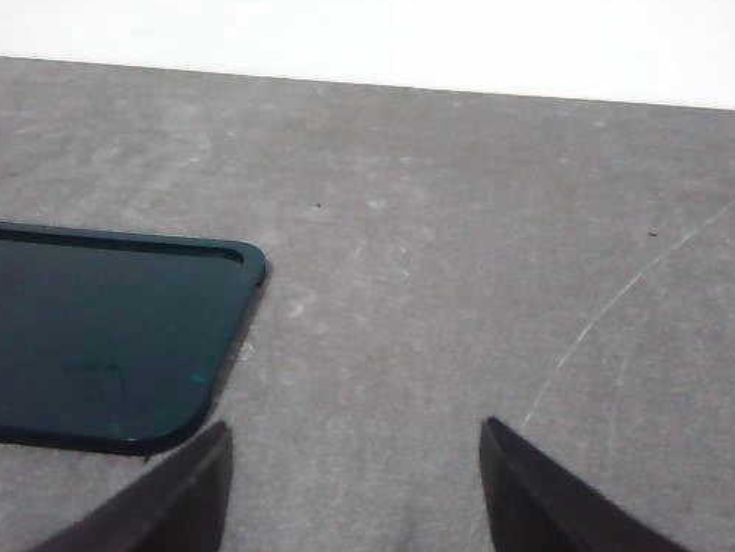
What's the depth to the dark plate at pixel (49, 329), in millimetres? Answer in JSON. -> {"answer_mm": 325}
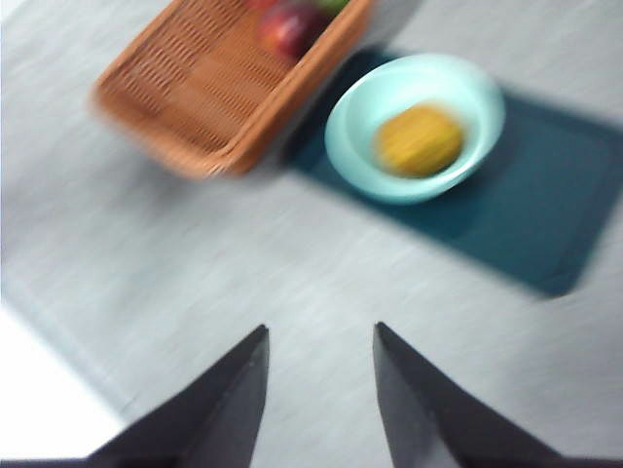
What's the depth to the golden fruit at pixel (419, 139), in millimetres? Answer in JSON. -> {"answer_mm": 348}
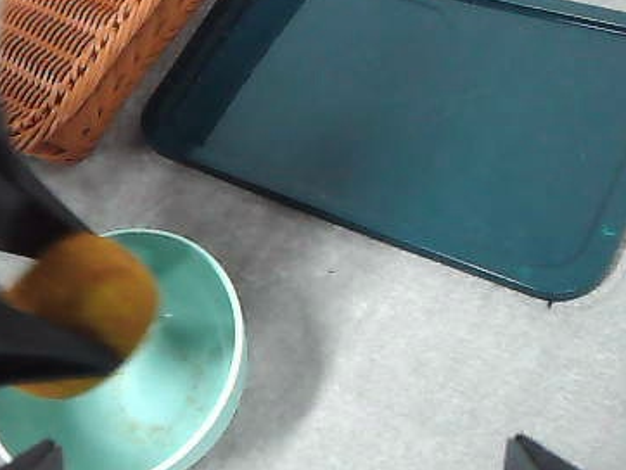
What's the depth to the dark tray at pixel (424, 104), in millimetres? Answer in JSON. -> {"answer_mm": 422}
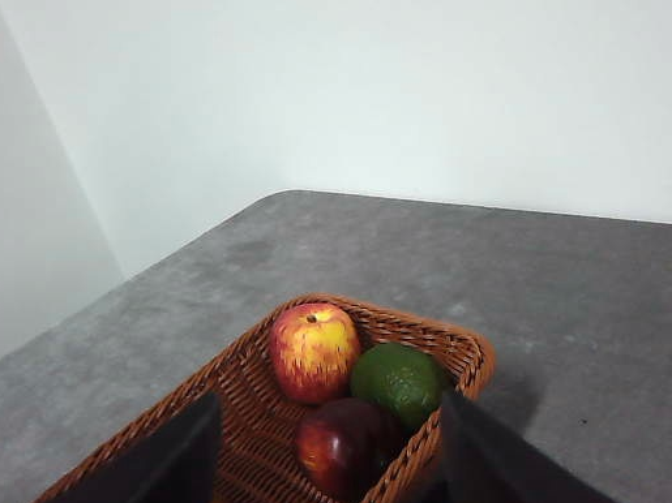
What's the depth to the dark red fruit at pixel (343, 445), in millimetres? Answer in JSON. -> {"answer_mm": 338}
